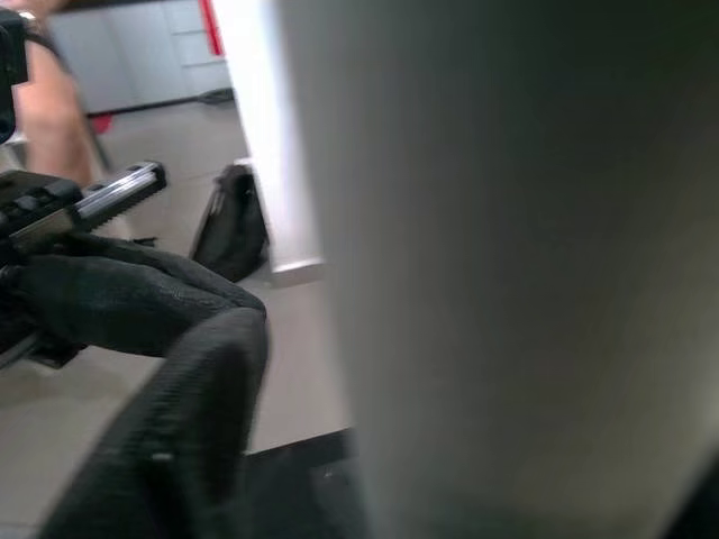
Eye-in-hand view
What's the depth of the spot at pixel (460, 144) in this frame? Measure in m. 0.086
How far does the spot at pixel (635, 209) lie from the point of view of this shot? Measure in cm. 8.3
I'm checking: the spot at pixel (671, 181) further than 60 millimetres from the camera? Yes
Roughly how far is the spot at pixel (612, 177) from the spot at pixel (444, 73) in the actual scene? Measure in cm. 3.5
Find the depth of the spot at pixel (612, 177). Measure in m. 0.081
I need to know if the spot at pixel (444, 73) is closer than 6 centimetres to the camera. No
